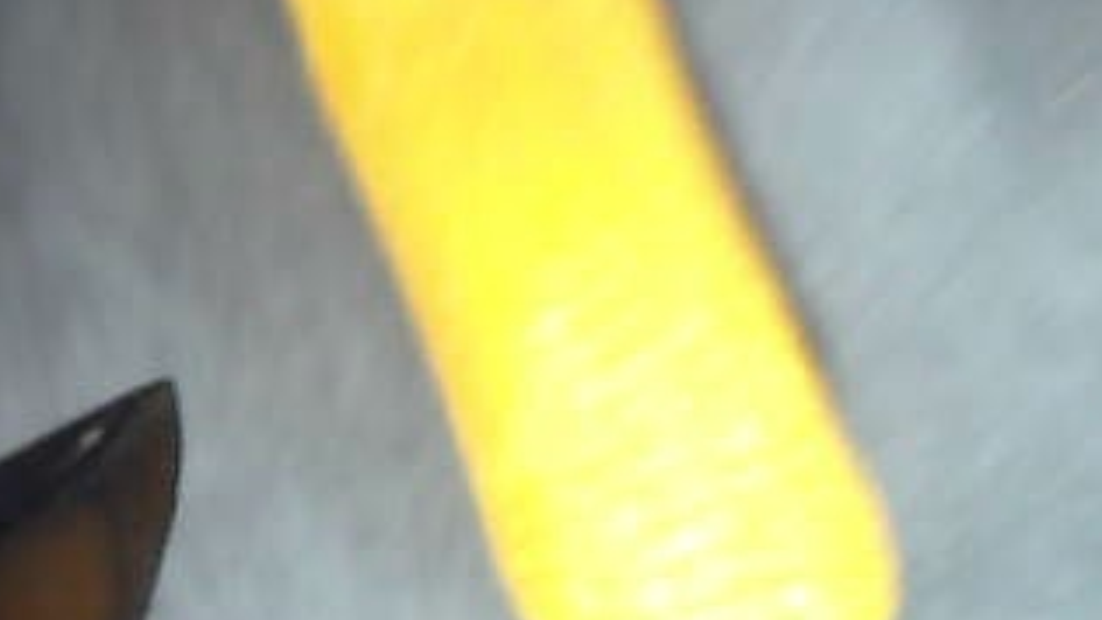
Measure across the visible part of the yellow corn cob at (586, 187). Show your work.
Actual size ≈ 4.0 cm
Endpoints: (394, 271), (711, 133)
Size in pixels = √((711 − 394)² + (271 − 133)²) = 346 px
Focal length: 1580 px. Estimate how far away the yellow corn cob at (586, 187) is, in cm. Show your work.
Depth = focal length × actual size / size in pixels = 1580 × 4.0 / 346 = 18.3 cm
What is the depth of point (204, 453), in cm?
20.1
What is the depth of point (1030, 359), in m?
0.22
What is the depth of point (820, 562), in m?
0.17
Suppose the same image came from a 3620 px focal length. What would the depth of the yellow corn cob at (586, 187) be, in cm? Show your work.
Depth = focal length × actual size / size in pixels = 3620 × 4.0 / 346 = 41.8 cm
